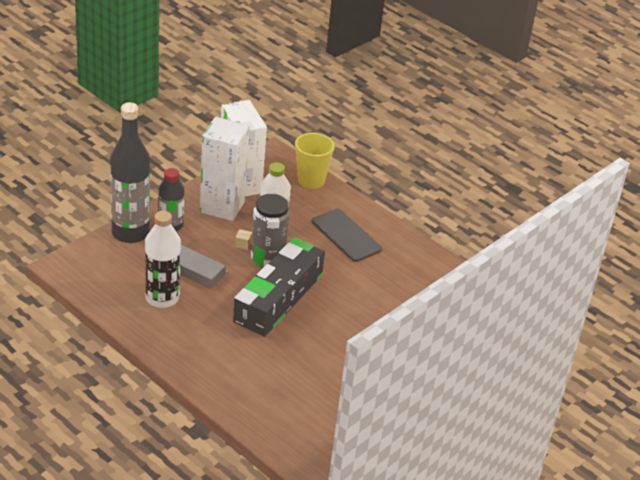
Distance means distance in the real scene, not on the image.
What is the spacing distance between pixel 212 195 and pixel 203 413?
0.550 metres

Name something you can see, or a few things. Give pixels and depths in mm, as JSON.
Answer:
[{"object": "cup", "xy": [313, 159], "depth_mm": 2829}, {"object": "bottle", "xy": [172, 197], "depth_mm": 2687}]

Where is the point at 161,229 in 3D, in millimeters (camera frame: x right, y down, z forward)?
(-289, -19, 2473)

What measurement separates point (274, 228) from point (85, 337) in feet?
4.384

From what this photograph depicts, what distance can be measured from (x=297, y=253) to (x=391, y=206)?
5.768 ft

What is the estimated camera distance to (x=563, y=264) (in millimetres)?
2373

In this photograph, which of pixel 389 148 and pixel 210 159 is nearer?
pixel 210 159

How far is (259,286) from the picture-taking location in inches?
100.16

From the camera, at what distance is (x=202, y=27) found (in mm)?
5096

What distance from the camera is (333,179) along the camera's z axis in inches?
115.10

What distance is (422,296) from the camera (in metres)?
2.048

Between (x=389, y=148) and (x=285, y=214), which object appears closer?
(x=285, y=214)

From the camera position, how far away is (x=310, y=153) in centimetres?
290.6

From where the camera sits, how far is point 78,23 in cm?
456.7

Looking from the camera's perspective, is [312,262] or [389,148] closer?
[312,262]

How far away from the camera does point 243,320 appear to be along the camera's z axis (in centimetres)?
253.7

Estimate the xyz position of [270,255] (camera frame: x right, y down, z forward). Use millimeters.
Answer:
(-97, 30, 2657)

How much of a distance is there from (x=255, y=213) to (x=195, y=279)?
173 mm
